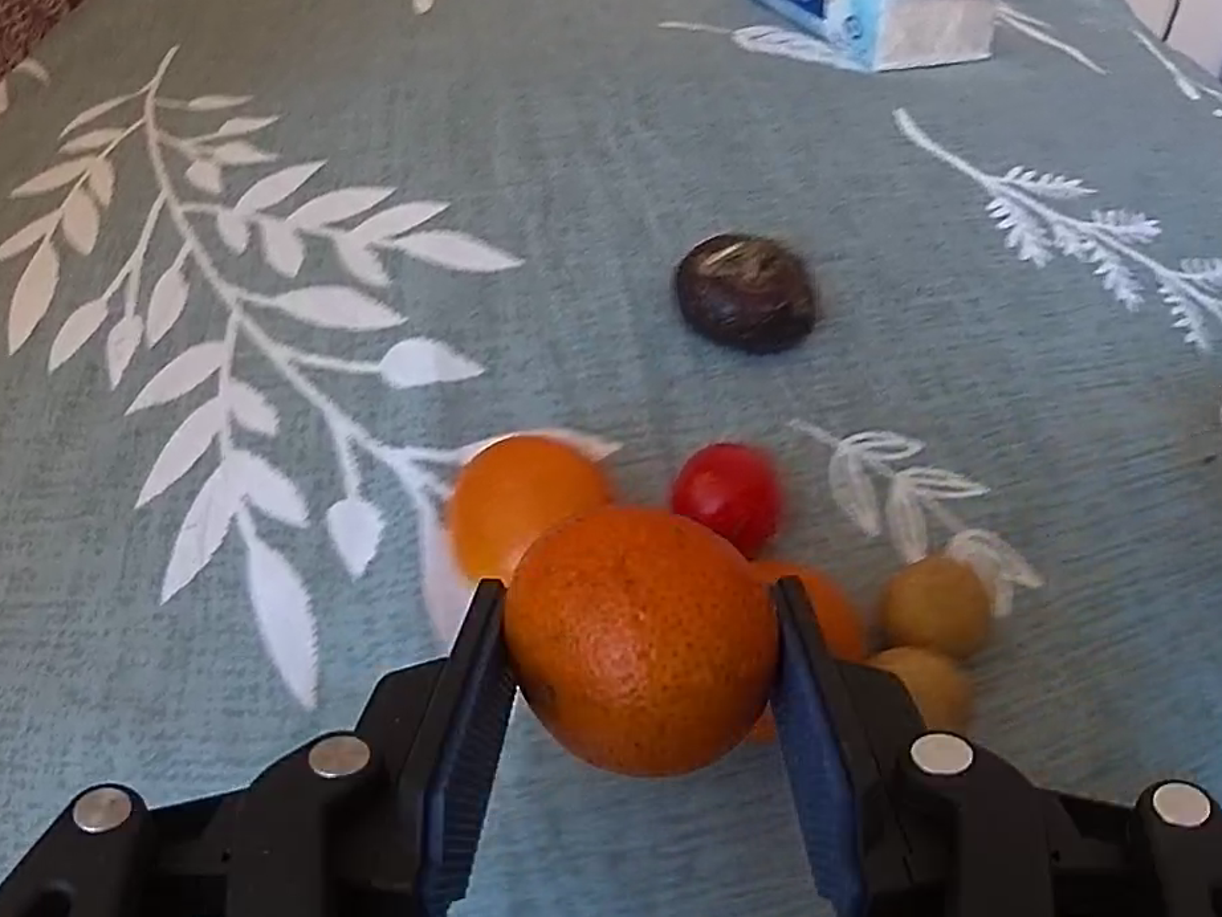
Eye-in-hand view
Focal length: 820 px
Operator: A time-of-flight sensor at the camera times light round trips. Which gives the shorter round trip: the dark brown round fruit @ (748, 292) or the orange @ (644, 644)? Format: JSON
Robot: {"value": "the orange"}
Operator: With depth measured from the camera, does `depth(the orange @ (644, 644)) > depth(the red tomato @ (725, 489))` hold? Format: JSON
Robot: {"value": "no"}
